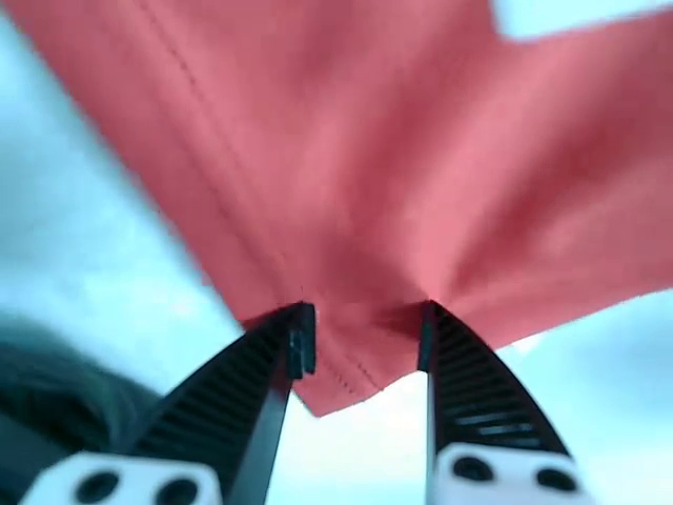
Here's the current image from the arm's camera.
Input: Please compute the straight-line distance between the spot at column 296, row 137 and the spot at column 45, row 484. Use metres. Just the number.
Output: 0.080
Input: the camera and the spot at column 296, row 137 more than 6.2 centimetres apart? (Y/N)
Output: Y
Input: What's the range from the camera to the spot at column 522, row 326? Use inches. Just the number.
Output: 5.7
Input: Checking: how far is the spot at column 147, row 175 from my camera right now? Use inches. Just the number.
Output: 4.2
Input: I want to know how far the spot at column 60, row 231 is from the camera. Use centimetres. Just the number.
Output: 11.3
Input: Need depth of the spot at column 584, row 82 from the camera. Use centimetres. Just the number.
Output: 11.1
